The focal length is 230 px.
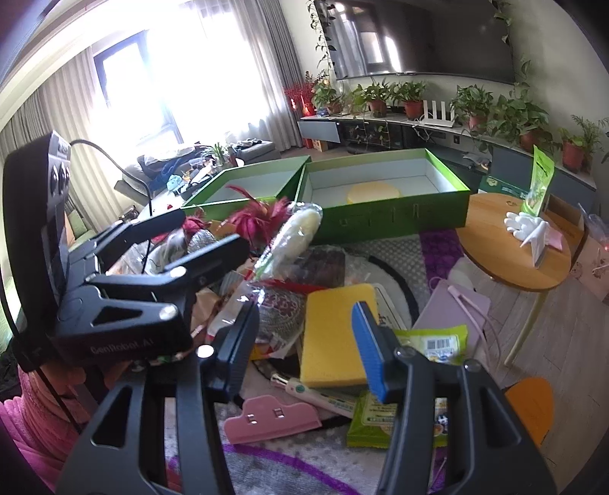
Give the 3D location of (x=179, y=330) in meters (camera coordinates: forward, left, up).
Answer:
(0.074, 0.047, -0.031)

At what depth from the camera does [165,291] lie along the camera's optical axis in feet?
0.29

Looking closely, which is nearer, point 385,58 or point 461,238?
point 461,238

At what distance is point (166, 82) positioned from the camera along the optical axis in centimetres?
170.7

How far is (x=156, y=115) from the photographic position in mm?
1862

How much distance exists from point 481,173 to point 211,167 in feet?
5.03

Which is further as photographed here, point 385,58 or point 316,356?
point 385,58

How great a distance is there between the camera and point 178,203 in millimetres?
1077

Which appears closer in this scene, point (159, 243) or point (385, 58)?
point (159, 243)

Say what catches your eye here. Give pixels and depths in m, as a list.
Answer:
- green packet [374,426]: 0.146 m
- white tube [312,396]: 0.187 m
- round wooden table [506,262]: 0.365 m
- pink clip [272,417]: 0.174 m
- yellow sponge [335,335]: 0.193 m

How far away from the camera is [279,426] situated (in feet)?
0.56

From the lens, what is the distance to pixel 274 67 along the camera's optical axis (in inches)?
83.65

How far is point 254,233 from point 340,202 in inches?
8.77

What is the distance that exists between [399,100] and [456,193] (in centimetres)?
149.7

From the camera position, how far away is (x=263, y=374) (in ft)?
0.74

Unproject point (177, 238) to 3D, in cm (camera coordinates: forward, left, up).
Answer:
(33.1, 20.4, 1.4)

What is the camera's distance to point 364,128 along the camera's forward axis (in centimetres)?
173.6

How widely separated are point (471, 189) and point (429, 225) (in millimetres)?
1071
